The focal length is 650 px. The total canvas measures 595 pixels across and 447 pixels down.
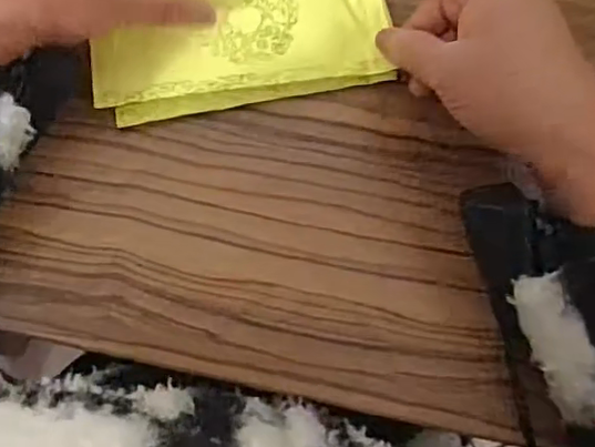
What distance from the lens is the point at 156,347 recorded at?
34.3cm

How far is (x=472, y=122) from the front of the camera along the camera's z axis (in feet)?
1.079

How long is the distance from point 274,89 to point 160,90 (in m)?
0.066

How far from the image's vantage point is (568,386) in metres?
0.321

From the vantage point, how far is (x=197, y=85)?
14.17 inches

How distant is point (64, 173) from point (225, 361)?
0.440 feet

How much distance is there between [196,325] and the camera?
348mm

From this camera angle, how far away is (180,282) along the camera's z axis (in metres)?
0.353

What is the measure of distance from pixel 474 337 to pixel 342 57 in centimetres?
16.5

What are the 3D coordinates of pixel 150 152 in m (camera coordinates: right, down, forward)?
(-0.087, -0.041, 0.368)

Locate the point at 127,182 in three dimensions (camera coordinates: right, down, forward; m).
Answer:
(-0.098, -0.024, 0.363)

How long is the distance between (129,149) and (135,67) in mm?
48

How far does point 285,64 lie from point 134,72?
0.087 meters

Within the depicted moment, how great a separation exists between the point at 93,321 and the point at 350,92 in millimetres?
197

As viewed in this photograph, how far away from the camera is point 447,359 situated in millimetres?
363

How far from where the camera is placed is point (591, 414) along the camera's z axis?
0.335 metres

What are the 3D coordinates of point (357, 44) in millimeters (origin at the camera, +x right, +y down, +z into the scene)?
(32, -105, 383)

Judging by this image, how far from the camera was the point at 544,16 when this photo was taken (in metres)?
0.300
